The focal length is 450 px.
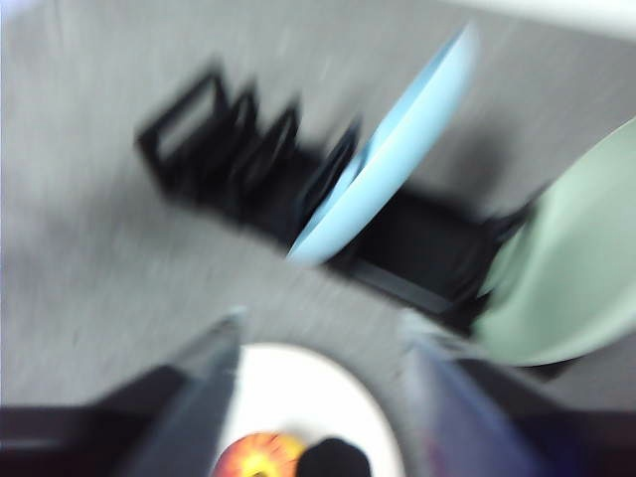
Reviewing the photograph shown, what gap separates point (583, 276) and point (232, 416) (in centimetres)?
26.9

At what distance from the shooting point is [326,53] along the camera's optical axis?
0.576 meters

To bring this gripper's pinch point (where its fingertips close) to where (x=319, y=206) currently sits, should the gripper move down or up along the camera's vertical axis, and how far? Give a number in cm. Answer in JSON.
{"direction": "up", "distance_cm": 5.1}

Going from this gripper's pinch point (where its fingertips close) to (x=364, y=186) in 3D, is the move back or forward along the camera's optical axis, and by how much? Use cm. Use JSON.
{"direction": "forward", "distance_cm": 12.1}

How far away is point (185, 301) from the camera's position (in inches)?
15.59

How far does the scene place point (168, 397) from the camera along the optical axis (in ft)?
0.268

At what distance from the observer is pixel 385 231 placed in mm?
418

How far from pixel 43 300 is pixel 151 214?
0.398ft

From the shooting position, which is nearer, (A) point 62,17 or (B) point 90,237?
(B) point 90,237

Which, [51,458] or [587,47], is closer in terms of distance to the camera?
[51,458]

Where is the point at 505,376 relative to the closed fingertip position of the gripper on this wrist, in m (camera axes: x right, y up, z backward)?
(0.038, -0.003, 0.040)

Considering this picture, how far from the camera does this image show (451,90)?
0.261 metres

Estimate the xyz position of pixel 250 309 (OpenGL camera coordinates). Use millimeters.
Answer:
(-65, -63, -389)

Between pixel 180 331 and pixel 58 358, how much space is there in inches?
3.97

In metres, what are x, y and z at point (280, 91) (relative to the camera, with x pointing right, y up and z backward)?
(-0.055, 0.176, -0.542)

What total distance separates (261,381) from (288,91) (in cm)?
34.7

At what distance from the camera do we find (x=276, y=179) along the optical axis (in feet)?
1.474

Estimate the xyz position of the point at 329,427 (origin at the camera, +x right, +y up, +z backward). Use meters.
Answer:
(0.003, -0.139, -0.328)

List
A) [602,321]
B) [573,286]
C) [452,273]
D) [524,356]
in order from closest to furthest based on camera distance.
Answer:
[602,321] → [524,356] → [573,286] → [452,273]

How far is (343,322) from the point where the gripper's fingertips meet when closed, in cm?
24.9

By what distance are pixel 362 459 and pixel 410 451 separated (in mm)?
175

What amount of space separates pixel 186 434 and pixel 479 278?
331 millimetres

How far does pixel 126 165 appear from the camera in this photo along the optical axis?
0.487m

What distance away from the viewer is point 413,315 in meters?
0.379

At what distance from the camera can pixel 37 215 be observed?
45.6cm

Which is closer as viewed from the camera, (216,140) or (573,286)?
(573,286)

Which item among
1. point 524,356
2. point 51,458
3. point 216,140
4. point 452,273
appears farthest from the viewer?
point 216,140
